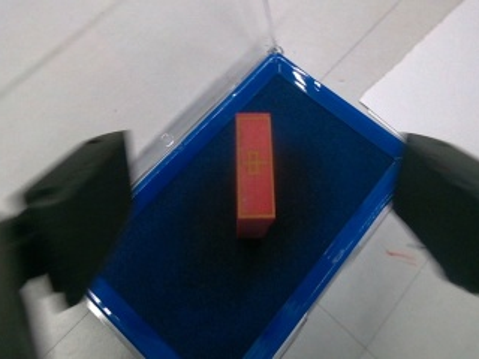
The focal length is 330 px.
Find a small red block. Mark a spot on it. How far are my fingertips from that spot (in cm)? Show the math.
Where the fingertips would meet: at (255, 165), depth ≈ 10.8 cm
Small red block: at (256, 172), depth ≈ 9.6 cm
Forward = object depth − fingertip depth = 9.6 − 10.8 = -1.2 cm
Right of the fingertips ≈ 0.0 cm
Down from the fingertips ≈ 0.3 cm
Straight-line distance = √(forward² + right² + down²) = √((-1.2)² + 0.0² + 0.3²) = 1.2 cm
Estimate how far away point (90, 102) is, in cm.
16.2
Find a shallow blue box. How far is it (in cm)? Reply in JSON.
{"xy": [342, 141], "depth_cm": 14.2}
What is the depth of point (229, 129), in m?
0.143
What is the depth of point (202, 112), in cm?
16.1
